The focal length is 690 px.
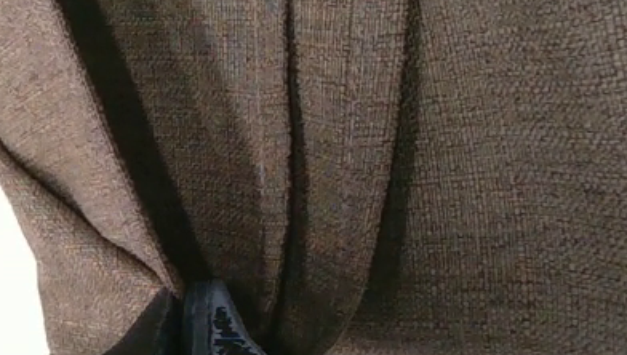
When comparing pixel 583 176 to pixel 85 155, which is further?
pixel 85 155

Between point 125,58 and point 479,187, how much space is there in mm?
80

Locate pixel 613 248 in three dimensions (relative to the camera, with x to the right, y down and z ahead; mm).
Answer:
(52, 13, 127)

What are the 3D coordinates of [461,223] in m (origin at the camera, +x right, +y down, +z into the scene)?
(0.028, 0.009, 0.139)

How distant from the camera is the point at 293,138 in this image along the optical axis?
0.145 m

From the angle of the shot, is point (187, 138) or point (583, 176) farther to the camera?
point (187, 138)

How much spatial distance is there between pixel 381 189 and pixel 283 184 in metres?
0.020

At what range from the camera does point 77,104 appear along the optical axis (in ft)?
0.479

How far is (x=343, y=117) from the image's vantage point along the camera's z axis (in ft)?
0.456

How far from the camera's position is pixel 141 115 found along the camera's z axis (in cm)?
15.0

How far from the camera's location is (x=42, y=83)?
0.493 feet

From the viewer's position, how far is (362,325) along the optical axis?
15.3cm

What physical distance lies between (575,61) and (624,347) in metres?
0.053

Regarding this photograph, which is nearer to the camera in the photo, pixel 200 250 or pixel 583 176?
pixel 583 176

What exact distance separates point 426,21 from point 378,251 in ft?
0.157

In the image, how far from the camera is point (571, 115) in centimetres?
12.4

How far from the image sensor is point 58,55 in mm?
145

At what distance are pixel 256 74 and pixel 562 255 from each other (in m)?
0.068

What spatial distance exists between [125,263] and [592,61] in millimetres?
103

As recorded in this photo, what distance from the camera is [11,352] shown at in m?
0.223

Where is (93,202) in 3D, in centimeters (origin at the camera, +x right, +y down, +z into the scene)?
(-5.0, 0.6, 15.2)
